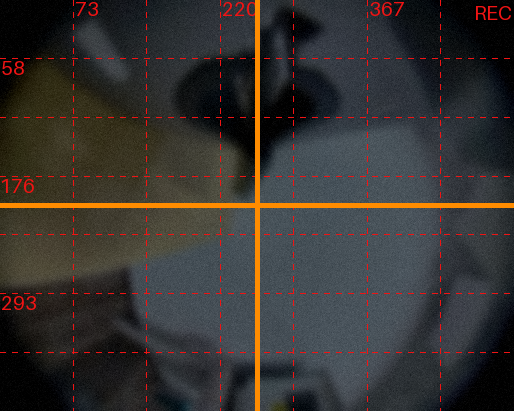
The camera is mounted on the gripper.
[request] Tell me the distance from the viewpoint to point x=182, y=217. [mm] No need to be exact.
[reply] 173
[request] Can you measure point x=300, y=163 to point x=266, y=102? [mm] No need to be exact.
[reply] 488
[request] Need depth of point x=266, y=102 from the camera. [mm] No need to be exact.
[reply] 92
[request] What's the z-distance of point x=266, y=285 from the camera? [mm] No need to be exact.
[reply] 465
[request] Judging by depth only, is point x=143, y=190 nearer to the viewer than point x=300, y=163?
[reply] yes
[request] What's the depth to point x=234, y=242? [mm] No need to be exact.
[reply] 501
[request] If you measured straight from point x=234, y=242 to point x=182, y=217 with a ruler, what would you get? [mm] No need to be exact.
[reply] 355
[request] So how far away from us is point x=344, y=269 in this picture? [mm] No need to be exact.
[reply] 450
